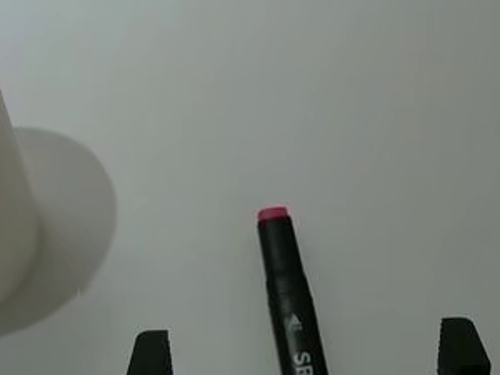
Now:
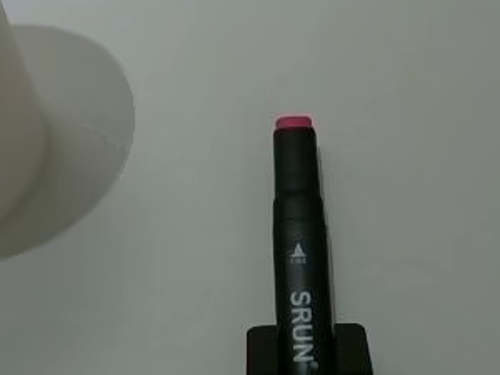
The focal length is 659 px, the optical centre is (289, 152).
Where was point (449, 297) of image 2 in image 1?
[378, 361]
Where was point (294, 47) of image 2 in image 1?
[250, 147]
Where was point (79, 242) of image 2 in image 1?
[68, 320]
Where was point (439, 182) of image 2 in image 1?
[370, 263]
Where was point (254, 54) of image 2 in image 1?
[216, 153]
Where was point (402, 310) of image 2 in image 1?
[340, 373]
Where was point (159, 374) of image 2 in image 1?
out of view
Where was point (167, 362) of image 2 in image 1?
out of view
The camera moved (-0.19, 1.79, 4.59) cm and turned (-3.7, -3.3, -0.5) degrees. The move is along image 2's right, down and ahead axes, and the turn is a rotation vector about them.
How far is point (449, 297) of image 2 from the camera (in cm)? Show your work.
In image 1: (378, 361)
Lens distortion: small
With the camera's turn undone = (378, 361) rotated by (3.7, 3.3, 0.5) degrees = (413, 318)
Disparity in x = 413 - 449 = -36 px
Pixels from centre = 413 - 289 = 124 px
Depth = (focal length * move right - pixels from centre * move ahead) / disparity = (659 * (-0.19) - 124 * 4.59) / (-36) = (-125.21 - 569.16) / (-36) = -694.37 / (-36) = 19.3 cm
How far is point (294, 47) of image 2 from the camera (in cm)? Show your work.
In image 1: (250, 147)
Lens distortion: small
With the camera's turn undone = (250, 147) rotated by (3.7, 3.3, 0.5) degrees = (288, 104)
Disparity in y = 104 - 47 = 57 px
Pixels from centre = 104 - 152 = -48 px
Depth = (focal length * move down - pixels from centre * move ahead) / disparity = (659 * 1.79 - (-48) * 4.59) / 57 = (1179.61 - (-220.32)) / 57 = 1399.93 / 57 = 24.6 cm
